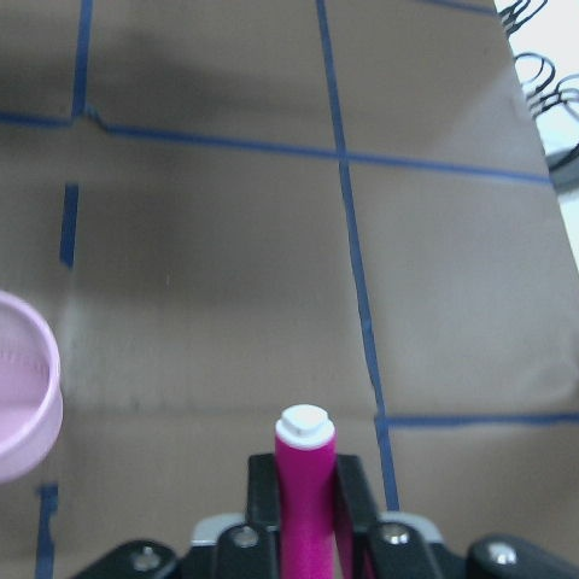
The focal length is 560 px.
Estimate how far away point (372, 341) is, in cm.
46.1
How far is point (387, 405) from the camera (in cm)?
44.0
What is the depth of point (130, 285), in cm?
42.5
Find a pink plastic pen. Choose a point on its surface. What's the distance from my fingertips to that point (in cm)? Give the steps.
Where the fingertips would meet: at (305, 495), depth ≈ 16.0 cm
Pink plastic pen: at (304, 445), depth ≈ 13.8 cm
Ahead = object depth - fingertip depth = 13.8 - 16.0 = -2.2 cm
Right of the fingertips ≈ -0.2 cm
Down from the fingertips ≈ -2.0 cm
Distance = √(ahead² + right² + down²) = √((-2.2)² + (-0.2)² + (-2.0)²) = 3.0 cm
